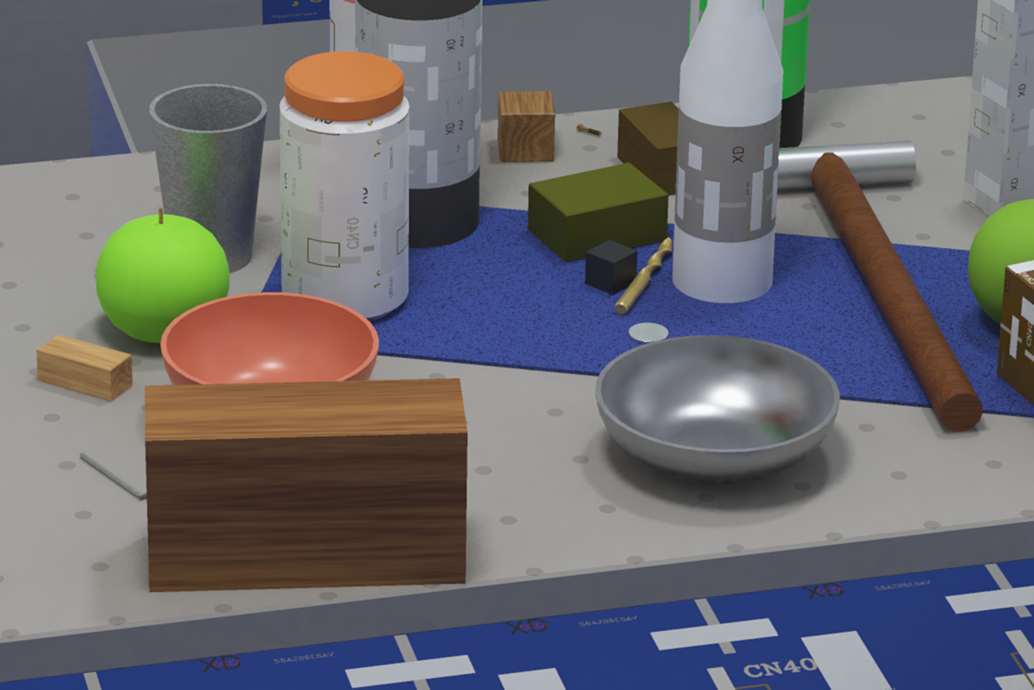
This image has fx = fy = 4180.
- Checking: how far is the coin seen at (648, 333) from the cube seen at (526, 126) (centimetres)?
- 25 cm
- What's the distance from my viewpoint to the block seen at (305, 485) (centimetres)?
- 216 cm
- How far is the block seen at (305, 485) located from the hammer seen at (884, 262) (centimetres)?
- 47 cm
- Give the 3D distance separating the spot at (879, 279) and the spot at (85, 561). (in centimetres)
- 54 cm
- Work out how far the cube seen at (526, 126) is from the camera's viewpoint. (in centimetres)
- 264 cm
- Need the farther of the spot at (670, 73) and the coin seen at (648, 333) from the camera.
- the spot at (670, 73)
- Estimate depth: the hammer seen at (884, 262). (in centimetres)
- 248 cm
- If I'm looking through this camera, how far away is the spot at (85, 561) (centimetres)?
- 221 cm
